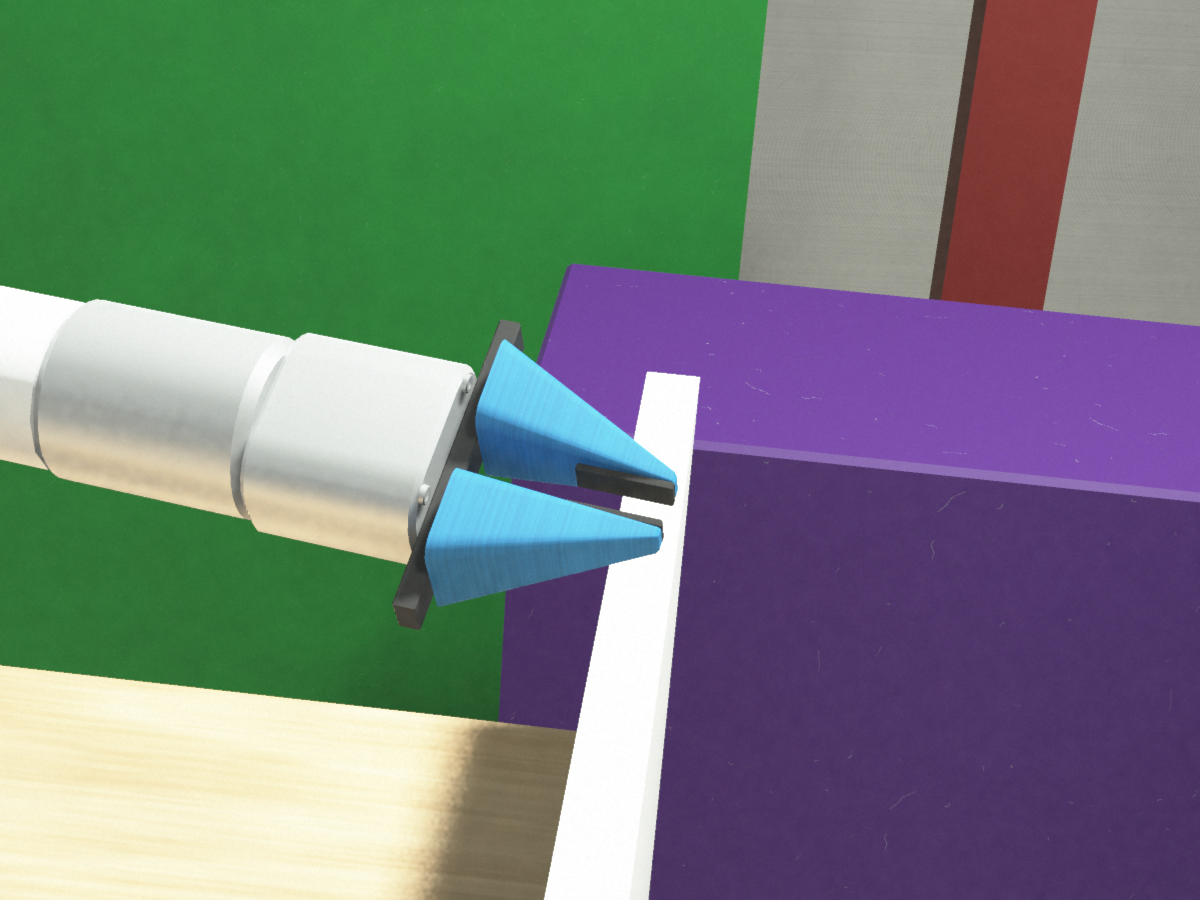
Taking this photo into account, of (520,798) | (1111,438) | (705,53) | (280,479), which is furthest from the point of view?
(705,53)

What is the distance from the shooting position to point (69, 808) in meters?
0.76

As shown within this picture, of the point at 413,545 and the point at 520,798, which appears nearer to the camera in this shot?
the point at 413,545

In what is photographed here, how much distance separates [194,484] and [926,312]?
2.887 feet

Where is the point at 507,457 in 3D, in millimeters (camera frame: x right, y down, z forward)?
(-24, 2, 518)

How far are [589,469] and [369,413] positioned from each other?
5.7 centimetres

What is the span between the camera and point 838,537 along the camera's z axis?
1145 mm

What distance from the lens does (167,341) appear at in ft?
1.69

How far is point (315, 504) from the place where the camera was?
50.1 cm

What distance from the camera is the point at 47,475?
1654 mm

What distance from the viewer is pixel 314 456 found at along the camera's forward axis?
19.67 inches

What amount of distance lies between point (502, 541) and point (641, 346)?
76.1cm

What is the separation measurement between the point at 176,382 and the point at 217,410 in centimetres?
1.3

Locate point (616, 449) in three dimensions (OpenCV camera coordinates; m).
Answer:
(0.004, 0.000, 0.507)

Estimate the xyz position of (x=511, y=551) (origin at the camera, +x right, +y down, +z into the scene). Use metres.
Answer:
(-0.021, 0.025, 0.492)

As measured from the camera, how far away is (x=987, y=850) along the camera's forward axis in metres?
1.23

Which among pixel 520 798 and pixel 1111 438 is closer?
pixel 520 798

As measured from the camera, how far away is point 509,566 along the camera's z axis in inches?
19.59

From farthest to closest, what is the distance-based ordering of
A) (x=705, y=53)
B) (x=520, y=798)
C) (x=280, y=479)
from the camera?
(x=705, y=53) → (x=520, y=798) → (x=280, y=479)

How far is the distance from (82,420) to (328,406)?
0.06 metres

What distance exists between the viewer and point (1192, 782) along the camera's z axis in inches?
46.95

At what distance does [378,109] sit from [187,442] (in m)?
1.02

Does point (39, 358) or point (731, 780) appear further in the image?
point (731, 780)
